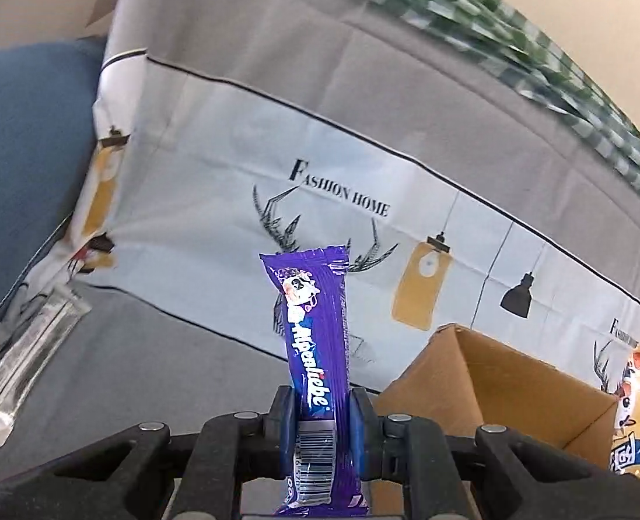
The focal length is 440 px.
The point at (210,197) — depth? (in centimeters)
Approximately 48 centimeters
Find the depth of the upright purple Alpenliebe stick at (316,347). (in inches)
Approximately 6 inches
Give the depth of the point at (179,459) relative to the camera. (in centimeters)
Approximately 8 centimeters
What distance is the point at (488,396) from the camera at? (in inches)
Approximately 15 inches
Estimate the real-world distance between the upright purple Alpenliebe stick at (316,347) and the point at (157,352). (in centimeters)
Approximately 25 centimeters
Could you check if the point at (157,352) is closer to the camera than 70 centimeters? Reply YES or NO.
YES
